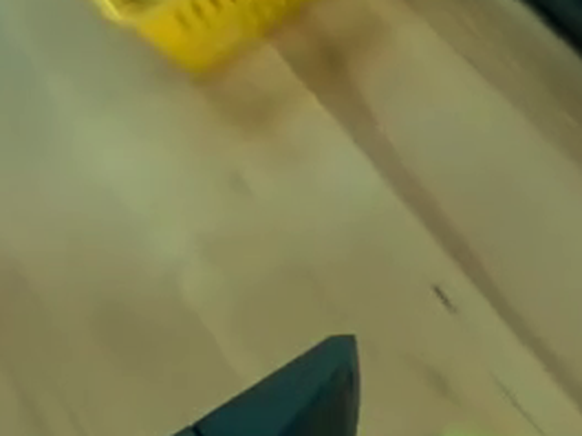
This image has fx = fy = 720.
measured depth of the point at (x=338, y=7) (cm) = 32.8
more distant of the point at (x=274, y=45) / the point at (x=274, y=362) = point at (x=274, y=45)
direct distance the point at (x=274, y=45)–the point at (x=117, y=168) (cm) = 8.5
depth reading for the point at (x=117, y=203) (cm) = 31.9
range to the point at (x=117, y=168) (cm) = 32.6
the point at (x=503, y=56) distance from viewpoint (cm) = 29.5
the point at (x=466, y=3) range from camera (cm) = 31.0
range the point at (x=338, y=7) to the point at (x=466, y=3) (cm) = 5.7
